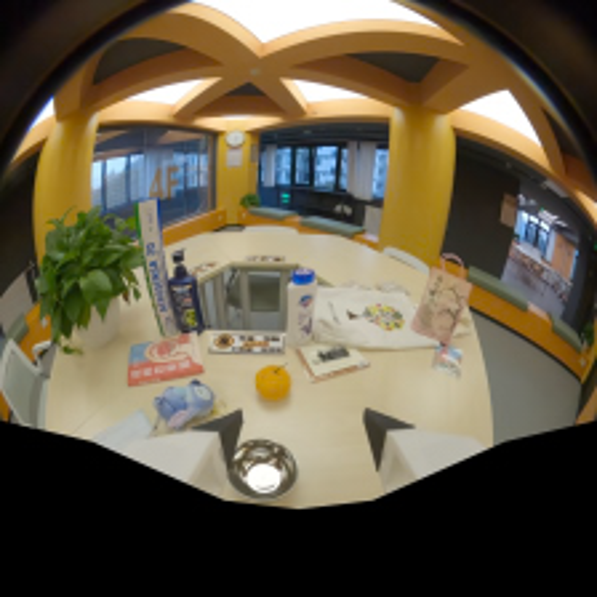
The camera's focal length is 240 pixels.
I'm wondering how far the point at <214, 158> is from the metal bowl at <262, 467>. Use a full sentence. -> As the crow flies, the metal bowl at <262, 467> to the point at <214, 158> is 18.0 ft.
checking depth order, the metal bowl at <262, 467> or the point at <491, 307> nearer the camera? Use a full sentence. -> Comparing the metal bowl at <262, 467> and the point at <491, 307>, the smaller distance from the camera belongs to the metal bowl at <262, 467>.
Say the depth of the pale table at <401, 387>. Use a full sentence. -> The distance between the camera and the pale table at <401, 387> comes out to 1.6 ft.
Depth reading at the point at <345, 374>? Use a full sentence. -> The depth of the point at <345, 374> is 1.7 ft.
